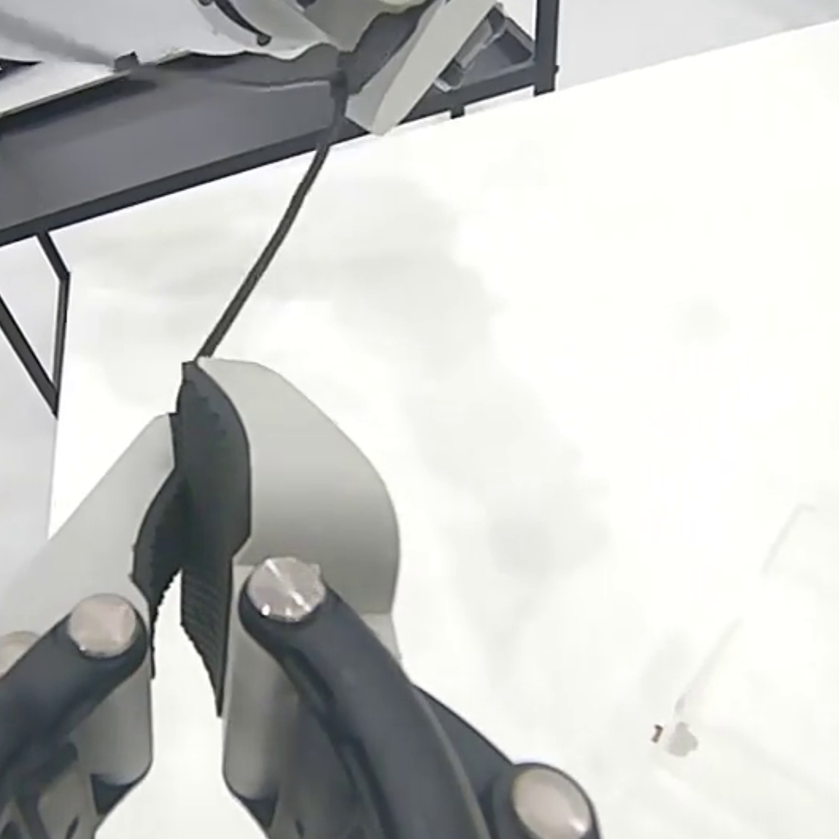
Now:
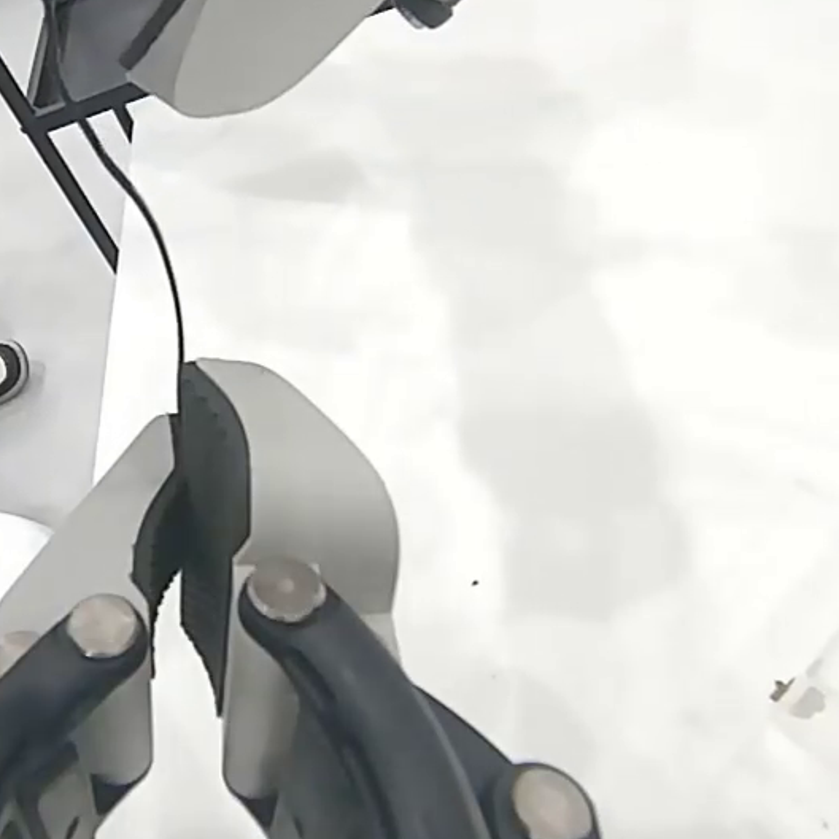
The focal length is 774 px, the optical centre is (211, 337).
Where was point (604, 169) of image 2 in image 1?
[491, 294]
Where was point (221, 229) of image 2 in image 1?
[160, 344]
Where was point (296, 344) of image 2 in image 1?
hidden
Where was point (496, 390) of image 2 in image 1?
[410, 483]
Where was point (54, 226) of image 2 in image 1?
out of view
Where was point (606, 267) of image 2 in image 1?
[496, 377]
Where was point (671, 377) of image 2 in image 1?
[554, 468]
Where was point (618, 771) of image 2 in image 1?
hidden
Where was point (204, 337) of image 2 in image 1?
hidden
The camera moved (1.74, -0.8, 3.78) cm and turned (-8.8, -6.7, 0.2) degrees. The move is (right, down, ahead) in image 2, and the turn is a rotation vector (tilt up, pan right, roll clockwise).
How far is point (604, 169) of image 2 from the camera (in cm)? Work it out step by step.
In image 1: (491, 294)
Lens distortion: too large to triangulate
Depth ≈ 34.6 cm
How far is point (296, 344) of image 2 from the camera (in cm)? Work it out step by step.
In image 1: hidden, so can't triangulate
Depth ≈ 35.4 cm
